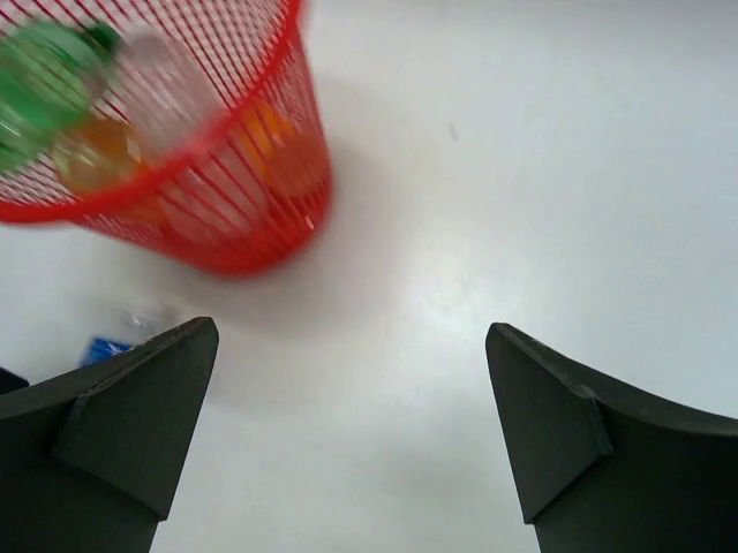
Depth of pixel (40, 258) from the viewer? (in centimeters) Format: JSON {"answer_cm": 49.3}
Tell me the distance between the camera and pixel (197, 521). (in centimeters) Format: JSON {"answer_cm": 37.5}
How much farther from the viewer is pixel (168, 27) than pixel (514, 453)? (in centimeters) Format: JSON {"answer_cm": 26.3}
What depth does the camera see pixel (249, 241) at? (in centimeters) Format: JSON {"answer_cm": 35.3}
How far back from the lens is pixel (299, 158)? (in centimeters) Format: JSON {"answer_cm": 32.9}
how far is pixel (299, 158) from pixel (40, 258) in real life
(in centimeters) Format: JSON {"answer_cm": 35.8}
How far away from the viewer does pixel (509, 516) sit? (in centimeters) Format: JSON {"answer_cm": 33.4}
